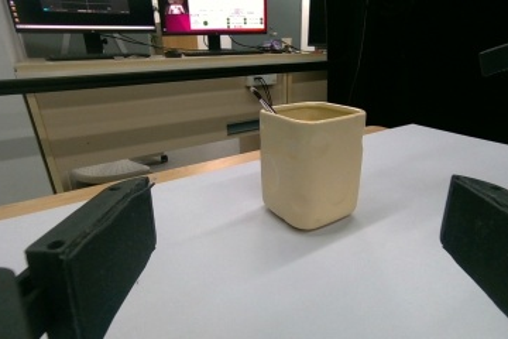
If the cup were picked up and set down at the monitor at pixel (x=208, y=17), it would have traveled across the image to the left.
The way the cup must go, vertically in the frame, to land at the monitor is up.
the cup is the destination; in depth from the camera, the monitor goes closer
